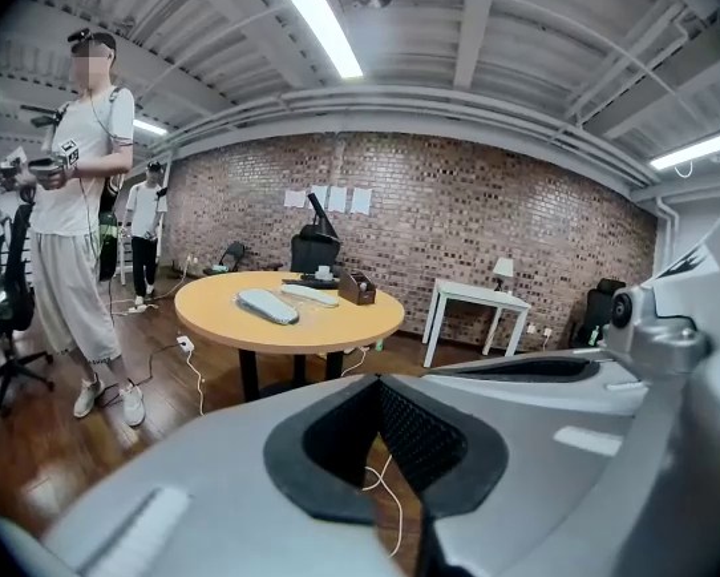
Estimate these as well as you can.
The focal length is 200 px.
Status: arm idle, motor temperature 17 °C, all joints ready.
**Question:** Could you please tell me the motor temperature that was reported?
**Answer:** 17 °C

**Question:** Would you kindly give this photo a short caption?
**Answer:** Robot gripper's view of a brick-walled workroom

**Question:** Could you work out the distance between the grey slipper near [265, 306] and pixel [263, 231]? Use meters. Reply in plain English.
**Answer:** That's roughly 2.43 m.

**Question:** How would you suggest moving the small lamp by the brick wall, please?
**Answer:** Unplug it if needed, then lift it gently by its base rather than its shade.

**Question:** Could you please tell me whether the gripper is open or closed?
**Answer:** Closed, or very nearly so

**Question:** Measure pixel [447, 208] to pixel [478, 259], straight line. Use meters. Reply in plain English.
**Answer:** ~0.67 m

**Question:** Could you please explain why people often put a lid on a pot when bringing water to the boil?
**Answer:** A lid keeps the heat in, so the water boils sooner and uses less energy.

